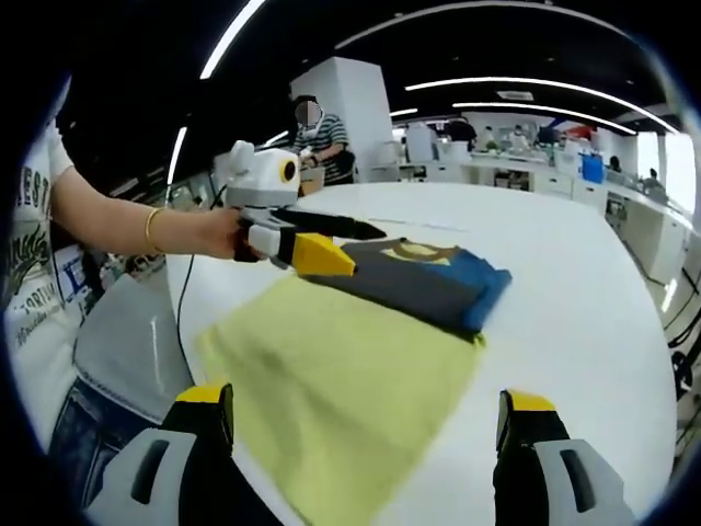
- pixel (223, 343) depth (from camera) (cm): 28.5
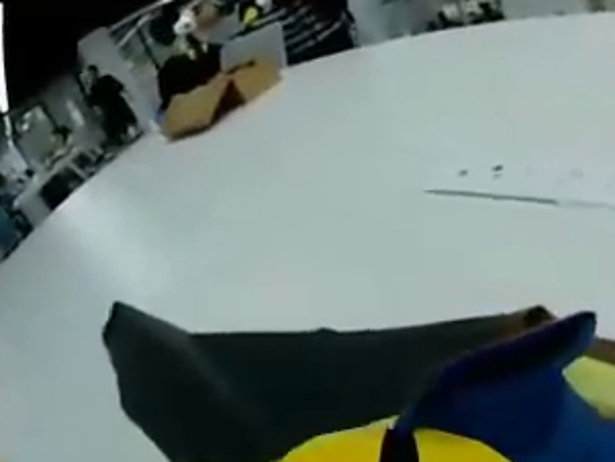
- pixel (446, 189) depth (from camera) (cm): 37.8
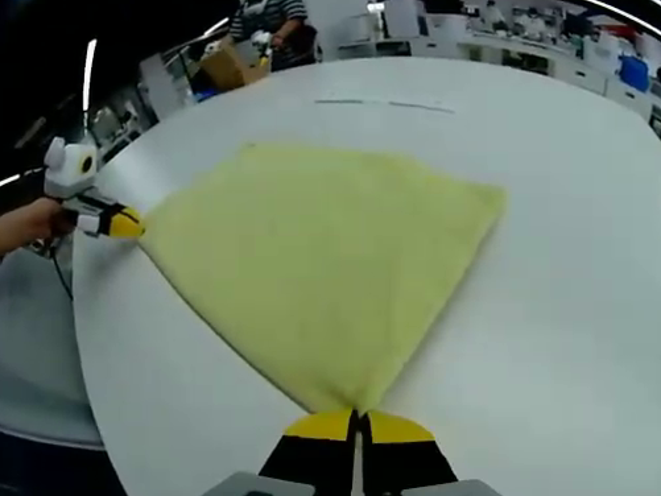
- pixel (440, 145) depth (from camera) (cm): 28.3
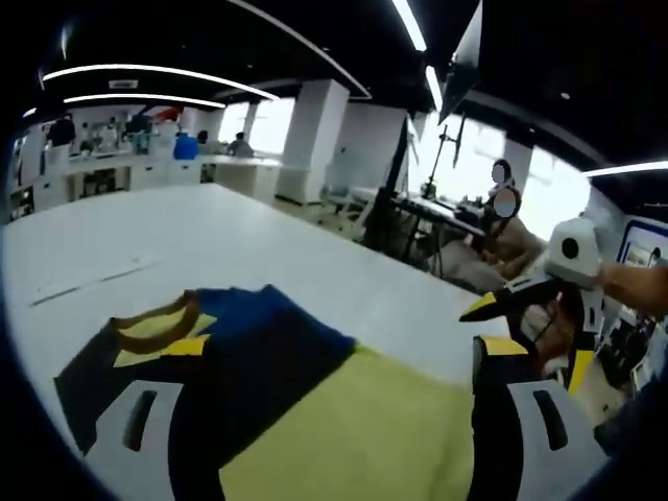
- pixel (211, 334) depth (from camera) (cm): 19.3
